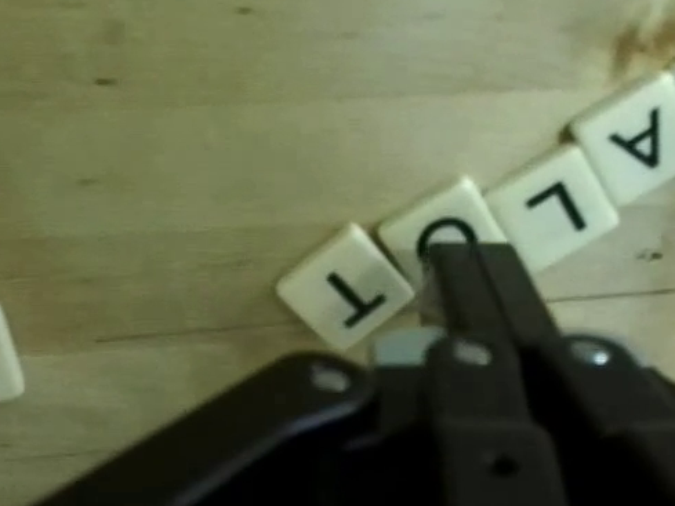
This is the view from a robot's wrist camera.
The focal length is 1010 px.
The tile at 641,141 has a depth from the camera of 17.8 cm.
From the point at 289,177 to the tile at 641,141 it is 6.1 cm.
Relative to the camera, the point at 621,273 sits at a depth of 19.5 cm.
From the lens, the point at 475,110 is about 17.4 cm away.
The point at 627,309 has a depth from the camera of 19.9 cm.
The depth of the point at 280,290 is 18.3 cm.
